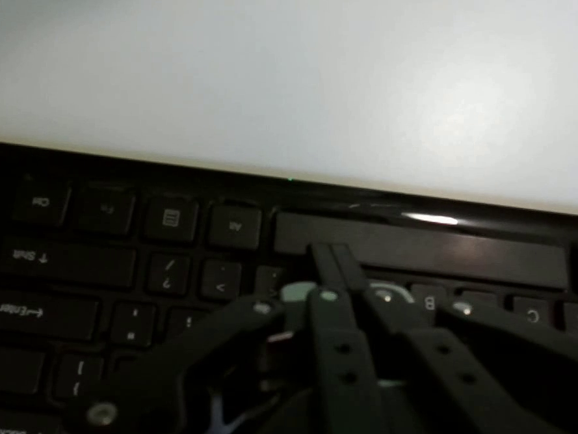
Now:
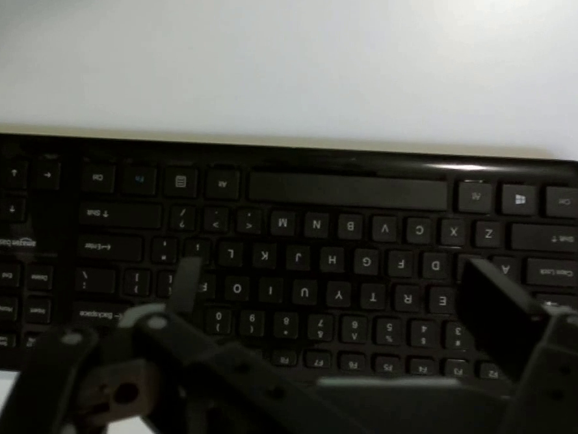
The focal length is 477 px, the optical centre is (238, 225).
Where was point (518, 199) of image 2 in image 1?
out of view
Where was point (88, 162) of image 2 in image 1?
[29, 181]
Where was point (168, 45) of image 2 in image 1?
[168, 47]
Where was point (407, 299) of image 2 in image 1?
hidden
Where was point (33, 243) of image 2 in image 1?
out of view
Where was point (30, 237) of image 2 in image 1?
out of view
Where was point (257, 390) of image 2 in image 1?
on the gripper
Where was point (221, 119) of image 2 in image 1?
[234, 144]
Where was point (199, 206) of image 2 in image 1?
[197, 258]
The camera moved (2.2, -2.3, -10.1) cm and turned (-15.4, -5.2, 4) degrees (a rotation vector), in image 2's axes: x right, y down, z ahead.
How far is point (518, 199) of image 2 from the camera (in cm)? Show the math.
Match in image 1: out of view, so can't triangulate
Estimated depth ~ 26.4 cm
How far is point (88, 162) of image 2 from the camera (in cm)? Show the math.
Match in image 1: (29, 181)
Lens distortion: small
With the camera's turn undone = (29, 181) rotated by (15.4, 5.2, -4) degrees = (61, 63)
Disparity in y = 63 - 162 = -99 px
Pixels from centre = 63 - 225 = -162 px
Depth = (focal length * move down - pixels from centre * move ahead) / disparity = (477 * (-2.3) - (-162) * (-10.1)) / (-99) = (-1097.1 - 1636.2) / (-99) = -2733.3 / (-99) = 27.6 cm
